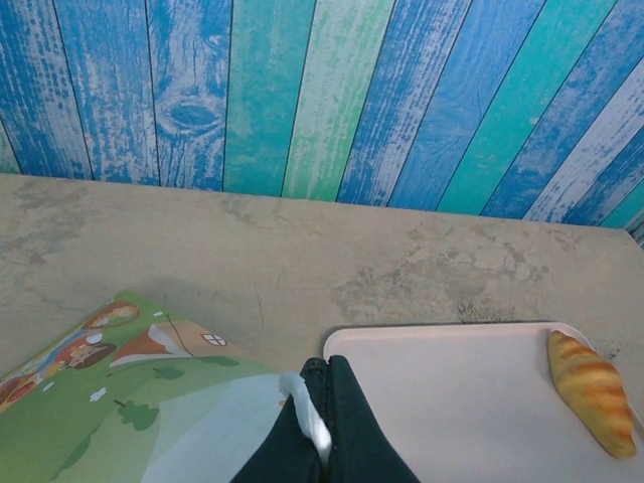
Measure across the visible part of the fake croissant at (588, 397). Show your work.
Actual size ≈ 6.9 cm
Edges: (573, 411), (618, 373)
Size in the image = √((618 - 573)² + (411 - 373)²) = 59 px
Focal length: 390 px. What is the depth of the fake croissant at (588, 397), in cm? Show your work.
Distance = focal length · actual size / size in the image = 390 · 6.9 / 59 = 45.6 cm
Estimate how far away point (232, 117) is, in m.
0.550
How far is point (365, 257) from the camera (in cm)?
57.9
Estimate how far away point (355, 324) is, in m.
0.494
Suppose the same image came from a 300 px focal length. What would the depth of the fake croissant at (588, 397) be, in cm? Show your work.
Distance = focal length · actual size / size in the image = 300 · 6.9 / 59 = 35.1 cm
